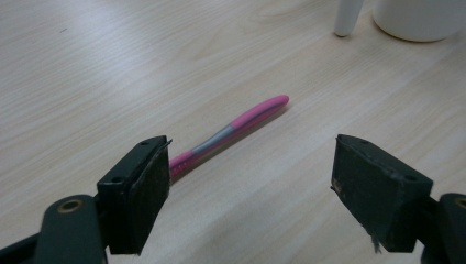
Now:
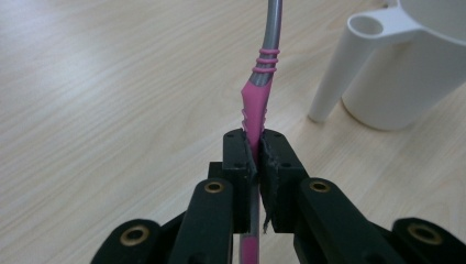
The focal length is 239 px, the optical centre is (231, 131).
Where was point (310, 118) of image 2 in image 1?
[335, 34]
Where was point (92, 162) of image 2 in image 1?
[128, 65]
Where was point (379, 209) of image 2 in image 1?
[406, 108]
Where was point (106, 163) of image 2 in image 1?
[138, 66]
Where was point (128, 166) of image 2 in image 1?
[156, 68]
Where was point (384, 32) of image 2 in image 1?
out of view
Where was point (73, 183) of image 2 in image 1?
[110, 78]
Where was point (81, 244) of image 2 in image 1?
[111, 118]
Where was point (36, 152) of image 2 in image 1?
[87, 58]
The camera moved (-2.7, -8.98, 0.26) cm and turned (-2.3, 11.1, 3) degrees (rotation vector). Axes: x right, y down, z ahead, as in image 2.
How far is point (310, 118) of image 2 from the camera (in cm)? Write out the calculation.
Match in image 1: (335, 34)
Lens distortion: small
With the camera's turn undone = (335, 34) rotated by (2.3, -11.1, -3) degrees = (280, 25)
Disparity in y = 25 - 118 = -93 px
Pixels from centre = 25 - 131 = -106 px
Depth = (focal length * move down - pixels from centre * move ahead) / disparity = (239 * (-8.98) - (-106) * 0.26) / (-93) = (-2146.22 - (-27.56)) / (-93) = -2118.66 / (-93) = 22.8 cm
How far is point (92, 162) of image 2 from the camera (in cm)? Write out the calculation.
Match in image 1: (128, 65)
Lens distortion: small
With the camera's turn undone = (128, 65) rotated by (2.3, -11.1, -3) degrees = (61, 54)
Disparity in y = 54 - 162 = -108 px
Pixels from centre = 54 - 131 = -77 px
Depth = (focal length * move down - pixels from centre * move ahead) / disparity = (239 * (-8.98) - (-77) * 0.26) / (-108) = (-2146.22 - (-20.02)) / (-108) = -2126.2 / (-108) = 19.7 cm
